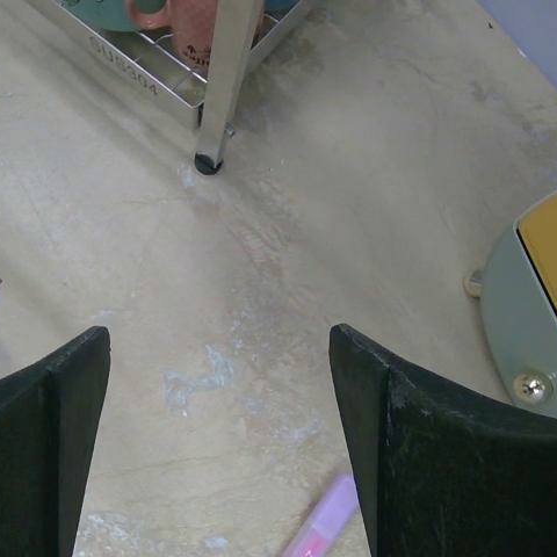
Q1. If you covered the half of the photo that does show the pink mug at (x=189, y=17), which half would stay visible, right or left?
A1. Right.

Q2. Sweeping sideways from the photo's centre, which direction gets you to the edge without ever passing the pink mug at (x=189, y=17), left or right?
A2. Right.

